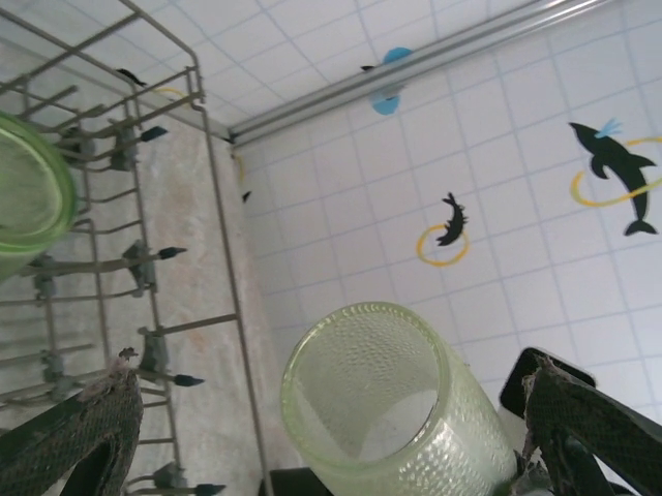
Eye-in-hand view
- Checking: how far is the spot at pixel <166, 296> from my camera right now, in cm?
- Estimated at 46.7 cm.
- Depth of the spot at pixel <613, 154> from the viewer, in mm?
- Depth: 568 mm.
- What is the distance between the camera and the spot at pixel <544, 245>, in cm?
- About 59.9 cm from the camera.
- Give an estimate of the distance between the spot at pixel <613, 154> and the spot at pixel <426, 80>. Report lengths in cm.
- Just about 29.5 cm.
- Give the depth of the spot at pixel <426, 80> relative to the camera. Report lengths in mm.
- The spot at pixel <426, 80> sits about 652 mm away.
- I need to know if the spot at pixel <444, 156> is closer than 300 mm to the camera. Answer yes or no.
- No.
